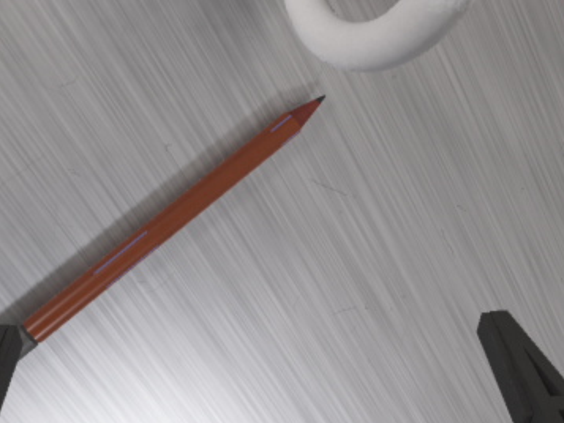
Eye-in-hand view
(1) How far do you reckon the surface at <498, 30> is from the pen located at <163, 226>? Use m.
Solution: approx. 0.125 m
(2) Tell me if the pen located at <163, 226> is beyond 0.08 m from the camera.
Solution: yes
(3) What's the distance between the surface at <84, 318> and the surface at <81, 374>? Use m.
Solution: approx. 0.017 m
(4) How far is the surface at <81, 374> from where the picture was taken? Use m.
Solution: approx. 0.183 m
(5) How much further away from here is the surface at <498, 30> than the surface at <84, 318>? Use m.
Solution: approx. 0.033 m
(6) How far does the camera sit from the surface at <300, 97>? Use m.
Solution: approx. 0.193 m
